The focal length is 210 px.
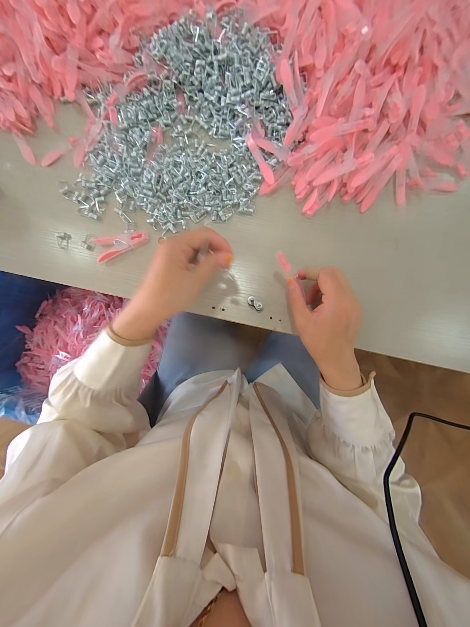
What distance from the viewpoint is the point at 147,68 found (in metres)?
0.31

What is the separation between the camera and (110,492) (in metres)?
0.18

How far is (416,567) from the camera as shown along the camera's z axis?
0.17 m

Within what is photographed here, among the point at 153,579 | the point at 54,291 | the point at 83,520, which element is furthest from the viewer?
the point at 54,291

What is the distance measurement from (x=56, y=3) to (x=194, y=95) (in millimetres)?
234

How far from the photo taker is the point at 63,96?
33.8 cm

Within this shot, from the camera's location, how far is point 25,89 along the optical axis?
333 millimetres

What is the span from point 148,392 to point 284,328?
34.0 centimetres

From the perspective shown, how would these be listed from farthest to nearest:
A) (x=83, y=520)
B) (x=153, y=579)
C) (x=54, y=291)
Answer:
(x=54, y=291)
(x=83, y=520)
(x=153, y=579)

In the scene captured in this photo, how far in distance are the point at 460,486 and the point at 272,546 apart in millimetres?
1335

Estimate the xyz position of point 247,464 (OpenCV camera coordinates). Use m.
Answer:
(0.013, 0.154, 0.216)

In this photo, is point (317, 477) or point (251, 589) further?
point (317, 477)

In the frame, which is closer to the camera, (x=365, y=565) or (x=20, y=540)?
(x=20, y=540)

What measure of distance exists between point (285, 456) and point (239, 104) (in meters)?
0.48

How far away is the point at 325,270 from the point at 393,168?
7.77 inches

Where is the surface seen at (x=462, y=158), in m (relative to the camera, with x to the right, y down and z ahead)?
(0.329, -0.224, 0.306)

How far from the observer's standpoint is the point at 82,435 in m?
0.24

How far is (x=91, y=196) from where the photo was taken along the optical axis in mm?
322

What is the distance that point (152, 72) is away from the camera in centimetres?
31.6

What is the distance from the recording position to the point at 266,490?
190 mm

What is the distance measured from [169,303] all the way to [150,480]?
0.17 meters

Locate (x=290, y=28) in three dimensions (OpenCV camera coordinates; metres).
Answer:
(0.076, -0.393, 0.292)

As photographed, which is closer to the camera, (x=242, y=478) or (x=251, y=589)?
(x=251, y=589)
